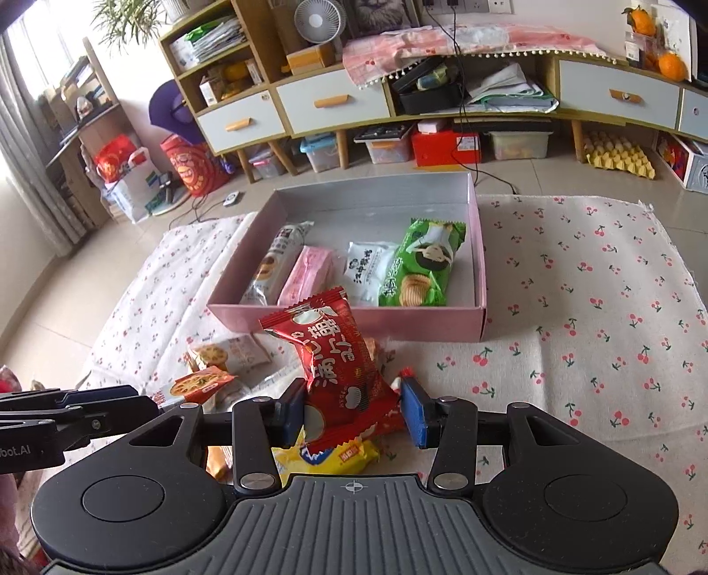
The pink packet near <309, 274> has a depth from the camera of 309 millimeters.
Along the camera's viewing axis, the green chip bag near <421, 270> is 263 millimeters out.
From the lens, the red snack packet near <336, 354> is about 133 millimeters away.
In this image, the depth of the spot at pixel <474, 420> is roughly 80 millimeters.
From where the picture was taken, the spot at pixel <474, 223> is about 300 millimeters away.
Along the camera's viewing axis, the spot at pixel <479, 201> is 370 millimeters out.
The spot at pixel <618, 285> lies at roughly 243 millimeters from the camera.
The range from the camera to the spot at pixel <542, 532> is 38 millimeters.
